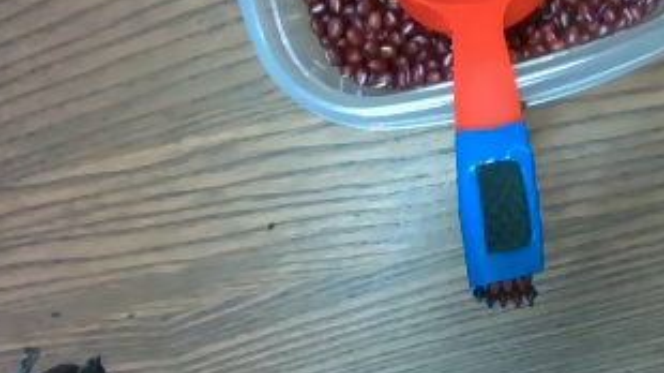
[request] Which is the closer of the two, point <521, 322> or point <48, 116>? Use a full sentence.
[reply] Between point <521, 322> and point <48, 116>, the one that comes first in depth is point <521, 322>.
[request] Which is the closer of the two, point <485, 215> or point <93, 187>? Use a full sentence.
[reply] Between point <485, 215> and point <93, 187>, the one that comes first in depth is point <485, 215>.
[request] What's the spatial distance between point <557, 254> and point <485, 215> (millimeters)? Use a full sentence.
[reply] Taking depth into account, point <557, 254> and point <485, 215> are 99 millimetres apart.
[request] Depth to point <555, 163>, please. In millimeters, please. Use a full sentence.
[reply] By my estimate, point <555, 163> is 276 millimetres from the camera.
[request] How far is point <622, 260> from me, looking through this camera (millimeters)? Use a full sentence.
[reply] The z-distance from the camera to point <622, 260> is 272 millimetres.
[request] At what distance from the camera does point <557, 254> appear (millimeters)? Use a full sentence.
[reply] From the lens, point <557, 254> is about 279 millimetres away.
